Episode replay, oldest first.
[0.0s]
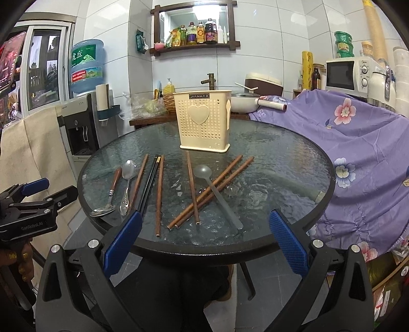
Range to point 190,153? 16.2 inches
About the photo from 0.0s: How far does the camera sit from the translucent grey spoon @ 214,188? 10.1 inches
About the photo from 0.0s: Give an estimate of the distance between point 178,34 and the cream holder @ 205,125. 46.0 inches
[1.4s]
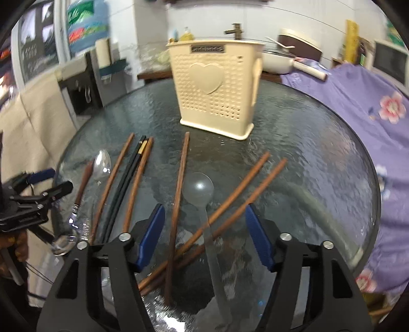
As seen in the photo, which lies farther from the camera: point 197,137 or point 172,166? Point 197,137
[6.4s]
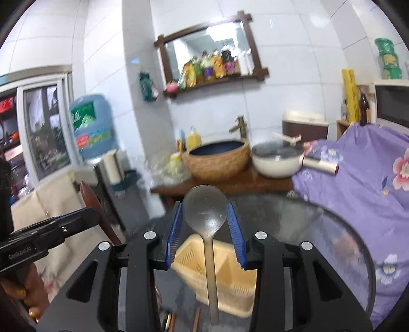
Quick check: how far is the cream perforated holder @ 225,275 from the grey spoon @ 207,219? 7.5 inches
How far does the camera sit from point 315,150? 24.4 inches
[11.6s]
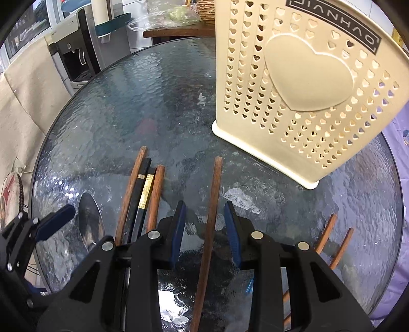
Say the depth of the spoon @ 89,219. 4.8 inches
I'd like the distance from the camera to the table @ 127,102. 8.1 inches
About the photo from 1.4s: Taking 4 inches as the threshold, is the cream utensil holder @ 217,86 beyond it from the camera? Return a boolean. True
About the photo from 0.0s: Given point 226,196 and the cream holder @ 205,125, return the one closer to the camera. Point 226,196
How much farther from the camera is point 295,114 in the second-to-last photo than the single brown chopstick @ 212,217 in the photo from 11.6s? 24.9 inches
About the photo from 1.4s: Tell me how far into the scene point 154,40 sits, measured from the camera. 31.2 inches
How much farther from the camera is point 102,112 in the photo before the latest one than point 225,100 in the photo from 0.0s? 17.4 inches
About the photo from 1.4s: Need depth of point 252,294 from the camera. 4.0 inches
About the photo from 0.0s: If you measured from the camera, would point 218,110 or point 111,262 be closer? Point 111,262
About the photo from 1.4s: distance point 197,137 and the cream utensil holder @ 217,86 3.7 inches
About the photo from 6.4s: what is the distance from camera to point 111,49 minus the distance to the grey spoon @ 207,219 23.2 inches
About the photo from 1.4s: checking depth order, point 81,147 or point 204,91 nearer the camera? Point 204,91
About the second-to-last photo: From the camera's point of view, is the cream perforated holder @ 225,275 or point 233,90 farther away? Point 233,90
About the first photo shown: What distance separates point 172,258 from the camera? 6.1 inches
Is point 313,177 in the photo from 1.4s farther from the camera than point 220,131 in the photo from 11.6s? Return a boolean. True
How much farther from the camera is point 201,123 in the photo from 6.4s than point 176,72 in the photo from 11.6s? 35.9 inches
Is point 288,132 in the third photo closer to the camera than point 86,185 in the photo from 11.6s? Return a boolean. False
